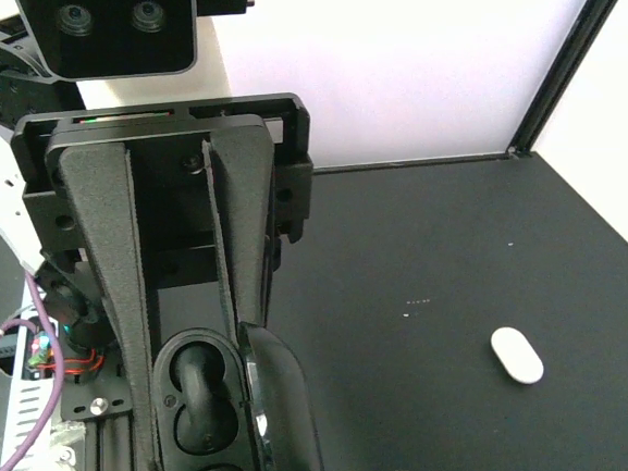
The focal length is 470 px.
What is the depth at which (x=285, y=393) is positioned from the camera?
0.10m

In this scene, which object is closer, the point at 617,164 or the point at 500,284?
the point at 500,284

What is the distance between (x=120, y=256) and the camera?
0.403 feet

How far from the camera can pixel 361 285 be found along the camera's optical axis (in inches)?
23.71

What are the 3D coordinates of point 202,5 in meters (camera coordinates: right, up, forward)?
(-0.029, 0.059, 0.119)

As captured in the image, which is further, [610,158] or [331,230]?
[610,158]

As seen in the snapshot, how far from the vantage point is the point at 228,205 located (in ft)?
0.43

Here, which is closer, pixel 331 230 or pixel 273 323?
pixel 273 323

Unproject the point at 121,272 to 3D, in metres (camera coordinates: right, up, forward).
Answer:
(-0.051, -0.010, 0.122)

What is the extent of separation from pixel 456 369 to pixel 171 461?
0.48m

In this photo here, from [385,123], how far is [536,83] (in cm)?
28.1

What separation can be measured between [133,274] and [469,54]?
0.77m

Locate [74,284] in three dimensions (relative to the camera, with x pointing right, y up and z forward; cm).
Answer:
(-20.0, -4.1, 37.8)

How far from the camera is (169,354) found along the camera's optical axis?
11.2 centimetres

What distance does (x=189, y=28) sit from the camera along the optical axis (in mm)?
113

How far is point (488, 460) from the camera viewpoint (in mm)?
473

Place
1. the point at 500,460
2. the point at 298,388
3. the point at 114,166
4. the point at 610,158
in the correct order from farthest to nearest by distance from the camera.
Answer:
the point at 610,158, the point at 500,460, the point at 114,166, the point at 298,388

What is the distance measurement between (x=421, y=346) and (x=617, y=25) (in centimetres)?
58.8

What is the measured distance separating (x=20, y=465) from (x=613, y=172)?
2.886 feet

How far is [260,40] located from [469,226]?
1.317 ft

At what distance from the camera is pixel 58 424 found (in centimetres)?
41.8

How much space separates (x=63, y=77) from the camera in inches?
4.54

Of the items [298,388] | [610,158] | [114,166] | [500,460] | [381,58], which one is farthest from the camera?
[610,158]
